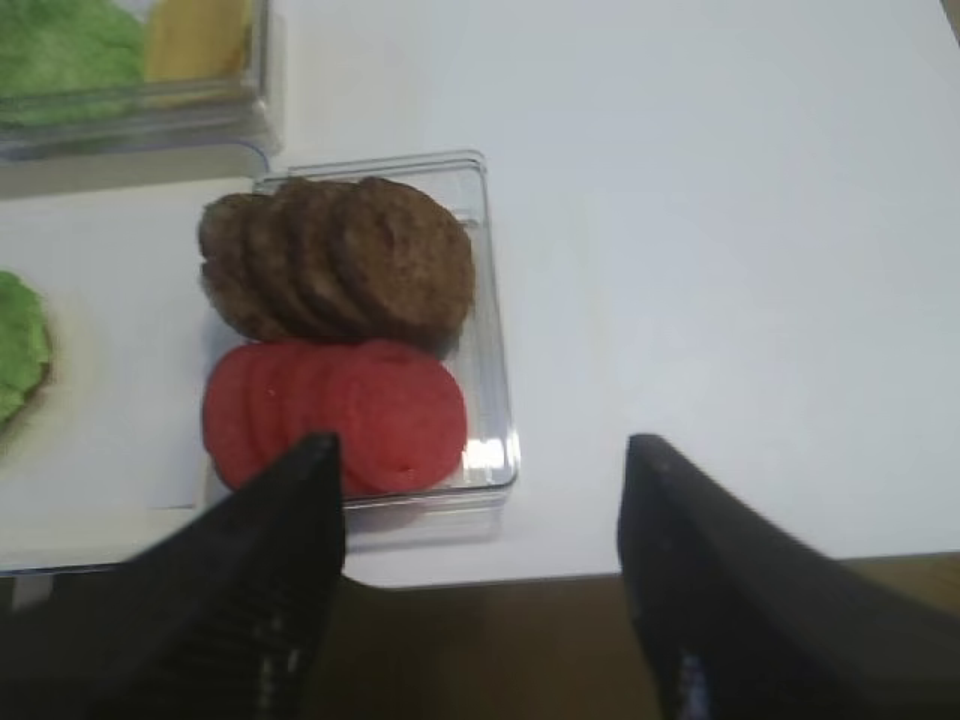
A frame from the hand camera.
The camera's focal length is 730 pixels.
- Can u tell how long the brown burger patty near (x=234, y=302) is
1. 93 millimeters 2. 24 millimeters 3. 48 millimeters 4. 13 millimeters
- 3
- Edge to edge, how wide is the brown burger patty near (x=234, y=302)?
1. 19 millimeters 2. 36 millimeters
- 1
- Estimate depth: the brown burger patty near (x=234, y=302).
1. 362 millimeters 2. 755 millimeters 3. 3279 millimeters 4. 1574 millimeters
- 1
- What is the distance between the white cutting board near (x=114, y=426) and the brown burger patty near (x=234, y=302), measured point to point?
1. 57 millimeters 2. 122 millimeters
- 2
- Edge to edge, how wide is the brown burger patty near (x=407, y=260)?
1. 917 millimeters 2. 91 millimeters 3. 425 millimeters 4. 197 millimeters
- 2
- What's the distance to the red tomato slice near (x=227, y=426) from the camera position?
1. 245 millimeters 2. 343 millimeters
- 2
